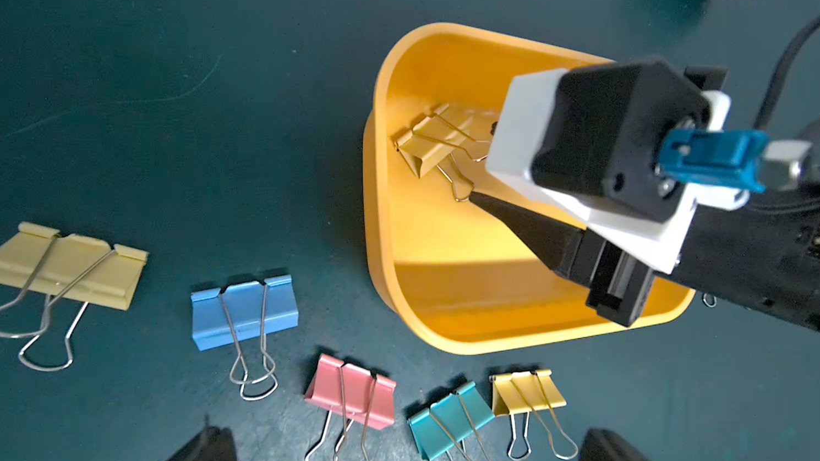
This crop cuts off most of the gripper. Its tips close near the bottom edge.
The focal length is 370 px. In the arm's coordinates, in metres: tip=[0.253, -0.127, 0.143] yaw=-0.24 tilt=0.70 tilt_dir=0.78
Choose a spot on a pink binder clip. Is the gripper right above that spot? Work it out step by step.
Pink binder clip: at (353, 393)
Spot straight below the gripper: (318, 359)
Gap right in the image ≈ 0.020 m
Gap up in the image ≈ -0.019 m
Image right, in the arm's axes = (cos(yaw), sin(yaw)) = (cos(-0.24), sin(-0.24)) = (0.971, -0.238)
Image up, in the arm's axes = (-sin(yaw), cos(yaw)) = (0.238, 0.971)
Move = gap right × image right + gap up × image up = 0.020 × (0.971, -0.238) + (-0.019) × (0.238, 0.971) = (0.015, -0.023) m
Target = tip + move = (0.253, -0.127) + (0.015, -0.023) = (0.268, -0.150) m
Distance to move = √(0.015² + (-0.023)²) = 0.027 m
Lined up (within 0.02 m)? 0.027 ≥ 0.02, so no
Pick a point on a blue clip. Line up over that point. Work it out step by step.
Blue clip: at (243, 296)
Spot straight below the gripper: (318, 359)
Gap right in the image ≈ -0.040 m
Gap up in the image ≈ 0.034 m
Image right, in the arm's axes = (cos(yaw), sin(yaw)) = (cos(-0.24), sin(-0.24)) = (0.971, -0.238)
Image up, in the arm's axes = (-sin(yaw), cos(yaw)) = (0.238, 0.971)
Move = gap right × image right + gap up × image up = -0.040 × (0.971, -0.238) + 0.034 × (0.238, 0.971) = (-0.031, 0.043) m
Target = tip + move = (0.253, -0.127) + (-0.031, 0.043) = (0.222, -0.084) m
Distance to move = √((-0.031)² + 0.043²) = 0.053 m
Lined up already (within 0.02 m)? 0.053 ≥ 0.02, so no
